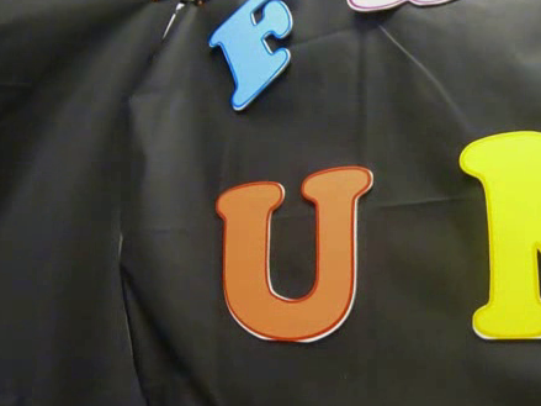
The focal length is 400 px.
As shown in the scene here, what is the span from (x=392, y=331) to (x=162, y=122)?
702 mm

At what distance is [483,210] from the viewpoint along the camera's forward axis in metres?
0.416

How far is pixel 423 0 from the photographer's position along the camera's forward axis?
0.540 m

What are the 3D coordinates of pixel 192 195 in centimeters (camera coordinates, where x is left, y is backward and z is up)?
(15.1, -75.2, 2.0)

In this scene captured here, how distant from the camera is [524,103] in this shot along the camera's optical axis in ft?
1.338

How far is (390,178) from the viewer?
50.5 centimetres

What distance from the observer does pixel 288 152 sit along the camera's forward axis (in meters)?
0.632

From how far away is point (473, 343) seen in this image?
39.1 centimetres

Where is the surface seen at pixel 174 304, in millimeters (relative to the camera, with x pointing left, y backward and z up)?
(197, -731, -199)

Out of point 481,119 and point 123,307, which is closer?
point 481,119

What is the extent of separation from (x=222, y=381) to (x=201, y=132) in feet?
1.698

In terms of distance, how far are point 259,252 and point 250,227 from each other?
0.048 meters

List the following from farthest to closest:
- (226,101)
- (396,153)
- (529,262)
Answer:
(226,101) > (396,153) > (529,262)

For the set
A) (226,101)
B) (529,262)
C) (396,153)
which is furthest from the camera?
(226,101)

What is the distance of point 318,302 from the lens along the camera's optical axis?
0.535 metres

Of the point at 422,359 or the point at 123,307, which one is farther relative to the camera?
the point at 123,307

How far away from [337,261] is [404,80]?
30.6 cm

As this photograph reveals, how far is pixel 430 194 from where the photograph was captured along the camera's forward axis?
1.519 ft

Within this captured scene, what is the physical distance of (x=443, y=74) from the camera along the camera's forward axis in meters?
0.491

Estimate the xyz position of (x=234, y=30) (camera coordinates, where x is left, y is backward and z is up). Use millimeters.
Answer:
(125, -809, 424)

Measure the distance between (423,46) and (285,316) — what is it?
1.622 feet

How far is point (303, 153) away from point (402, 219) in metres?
0.208
